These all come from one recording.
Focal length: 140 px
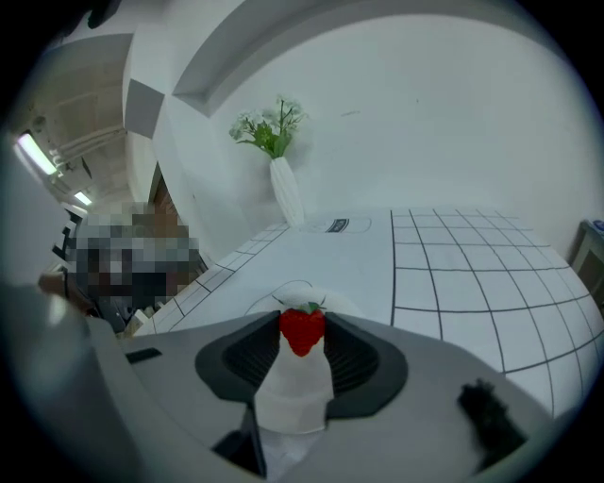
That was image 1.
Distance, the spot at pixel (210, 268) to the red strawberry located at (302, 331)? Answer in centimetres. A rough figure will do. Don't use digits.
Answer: Thirty-five centimetres.
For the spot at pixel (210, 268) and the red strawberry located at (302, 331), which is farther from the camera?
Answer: The spot at pixel (210, 268).
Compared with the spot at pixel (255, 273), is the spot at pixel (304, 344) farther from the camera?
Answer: No.
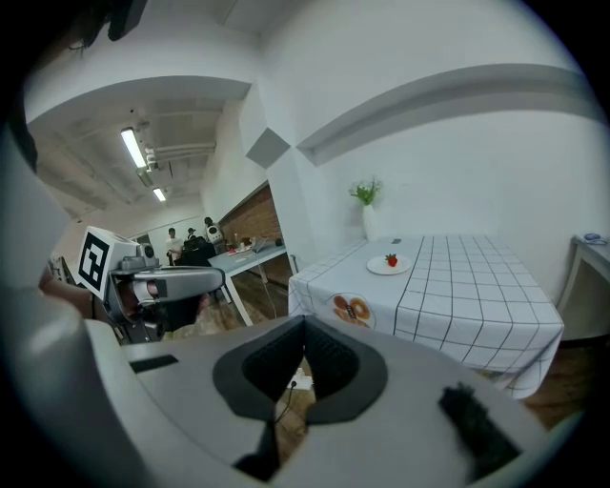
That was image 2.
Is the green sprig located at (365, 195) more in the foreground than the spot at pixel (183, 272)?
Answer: No.
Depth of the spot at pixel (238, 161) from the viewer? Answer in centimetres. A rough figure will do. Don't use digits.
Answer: One hundred sixty-eight centimetres.
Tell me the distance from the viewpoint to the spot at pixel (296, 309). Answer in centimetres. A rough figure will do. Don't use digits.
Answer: Fifty-six centimetres.
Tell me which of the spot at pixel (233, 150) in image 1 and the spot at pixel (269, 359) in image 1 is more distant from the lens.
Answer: The spot at pixel (233, 150) in image 1.
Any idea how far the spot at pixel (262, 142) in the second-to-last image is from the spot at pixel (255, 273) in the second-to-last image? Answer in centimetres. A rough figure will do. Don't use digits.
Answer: Thirty-two centimetres.
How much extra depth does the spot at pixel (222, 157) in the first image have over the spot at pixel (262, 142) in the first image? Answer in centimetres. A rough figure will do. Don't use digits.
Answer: Twenty-four centimetres.
